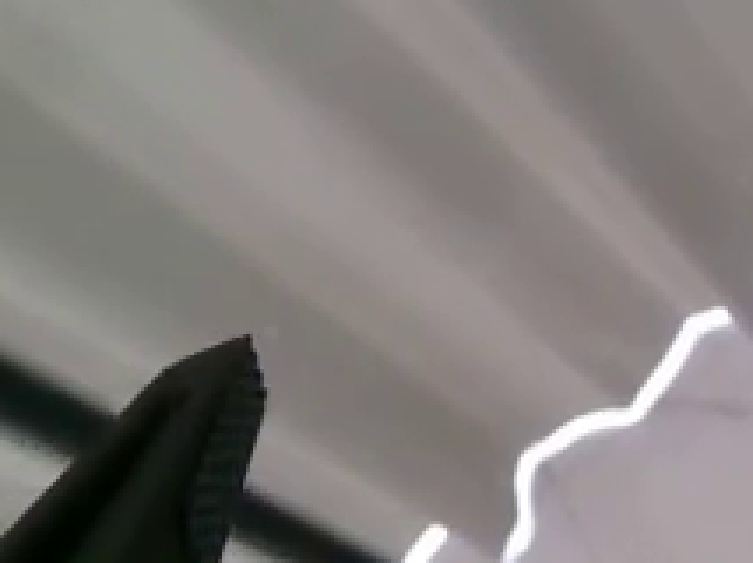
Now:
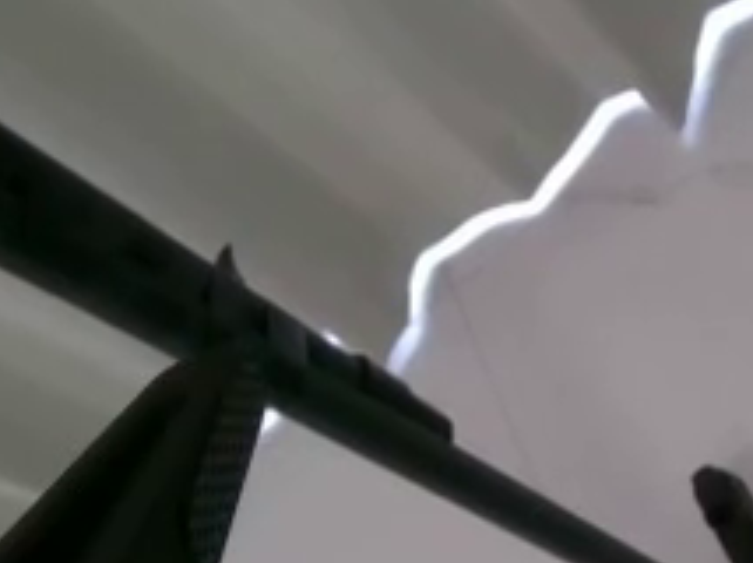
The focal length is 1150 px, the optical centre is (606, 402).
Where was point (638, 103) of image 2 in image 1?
[725, 321]
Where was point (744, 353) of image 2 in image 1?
out of view
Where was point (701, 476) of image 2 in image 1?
out of view
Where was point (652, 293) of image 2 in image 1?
[752, 502]
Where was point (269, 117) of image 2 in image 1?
[409, 356]
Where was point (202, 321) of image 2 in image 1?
out of view
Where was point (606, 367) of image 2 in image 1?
out of view
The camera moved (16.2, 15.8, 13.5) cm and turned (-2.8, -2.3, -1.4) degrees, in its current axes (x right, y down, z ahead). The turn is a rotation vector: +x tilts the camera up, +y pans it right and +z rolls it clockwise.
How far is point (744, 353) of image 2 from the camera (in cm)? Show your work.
Match in image 1: out of view, so can't triangulate
Estimated depth: about 102.4 cm
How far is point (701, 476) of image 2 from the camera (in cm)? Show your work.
Match in image 1: out of view, so can't triangulate
Estimated depth: about 95.7 cm
